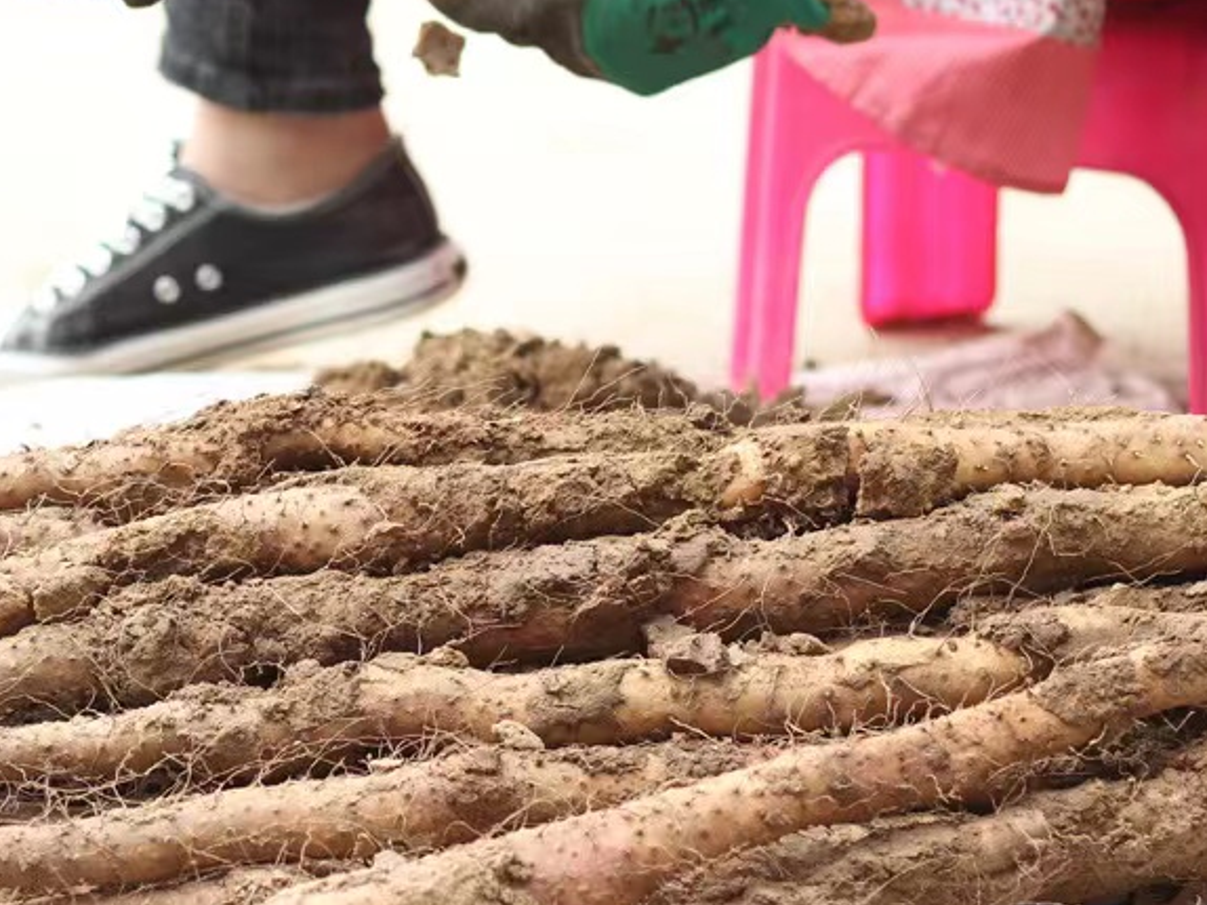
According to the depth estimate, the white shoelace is 176 cm from the camera.
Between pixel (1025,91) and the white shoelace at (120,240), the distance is 46 cm.
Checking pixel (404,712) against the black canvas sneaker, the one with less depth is pixel (404,712).
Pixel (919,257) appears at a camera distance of 193 cm.
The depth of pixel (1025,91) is 156 cm.
